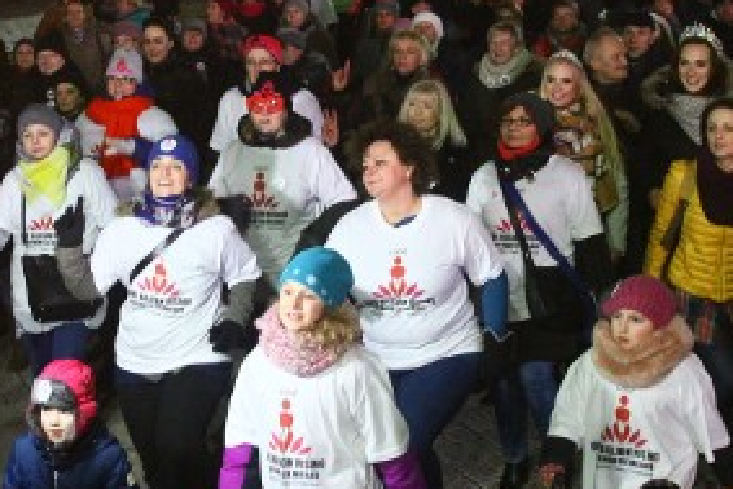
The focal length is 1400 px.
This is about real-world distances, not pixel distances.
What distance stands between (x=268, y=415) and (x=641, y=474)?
1.26m

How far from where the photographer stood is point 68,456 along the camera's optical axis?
14.5 feet

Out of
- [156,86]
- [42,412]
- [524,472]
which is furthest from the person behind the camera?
[156,86]

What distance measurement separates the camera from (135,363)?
227 inches

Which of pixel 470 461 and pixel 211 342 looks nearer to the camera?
pixel 211 342

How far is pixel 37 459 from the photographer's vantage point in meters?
4.40

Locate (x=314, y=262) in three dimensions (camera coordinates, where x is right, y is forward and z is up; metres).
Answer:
(-0.17, 4.58, -0.06)

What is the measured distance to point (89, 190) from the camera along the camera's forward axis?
6.63m

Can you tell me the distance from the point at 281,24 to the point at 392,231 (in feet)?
23.8

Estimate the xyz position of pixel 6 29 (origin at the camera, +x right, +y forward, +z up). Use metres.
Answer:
(-6.16, 23.50, 3.68)

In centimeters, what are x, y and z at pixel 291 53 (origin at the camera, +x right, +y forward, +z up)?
(-54, 1002, 139)

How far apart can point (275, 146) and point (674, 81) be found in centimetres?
240

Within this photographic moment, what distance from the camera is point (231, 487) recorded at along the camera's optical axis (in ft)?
15.1

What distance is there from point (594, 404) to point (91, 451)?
167 cm

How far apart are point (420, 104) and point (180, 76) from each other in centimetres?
326

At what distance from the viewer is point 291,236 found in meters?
6.78

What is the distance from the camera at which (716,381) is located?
20.0 feet

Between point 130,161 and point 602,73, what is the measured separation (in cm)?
298

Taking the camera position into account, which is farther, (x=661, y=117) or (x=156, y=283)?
(x=661, y=117)

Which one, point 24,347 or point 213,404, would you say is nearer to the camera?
point 213,404

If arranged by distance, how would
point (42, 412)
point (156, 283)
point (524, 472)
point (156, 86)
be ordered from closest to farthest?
point (42, 412) < point (156, 283) < point (524, 472) < point (156, 86)

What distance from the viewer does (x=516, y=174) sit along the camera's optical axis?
20.9ft

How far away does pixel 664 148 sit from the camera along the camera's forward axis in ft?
24.9
